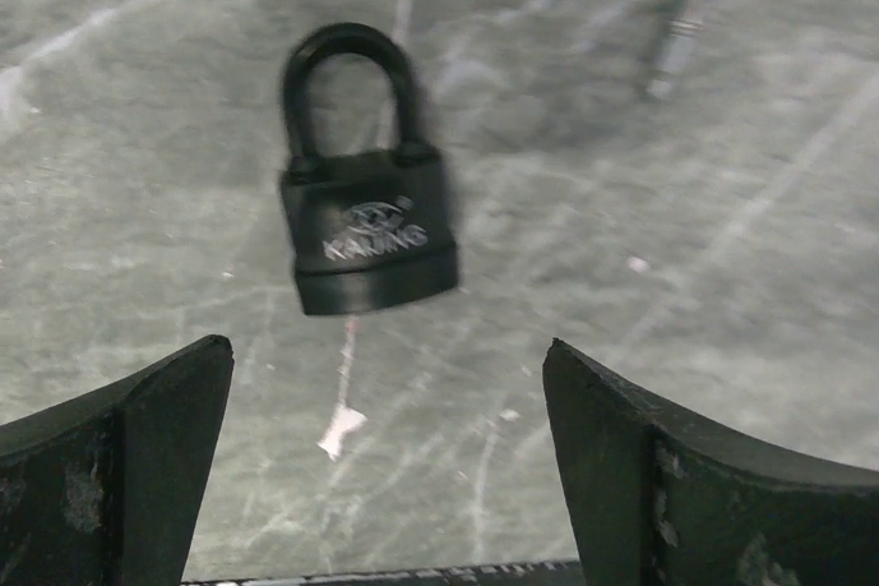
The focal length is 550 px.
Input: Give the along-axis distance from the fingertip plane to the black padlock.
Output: The black padlock: 0.045 m.
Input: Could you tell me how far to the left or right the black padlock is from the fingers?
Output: From here, 0.007 m to the left.
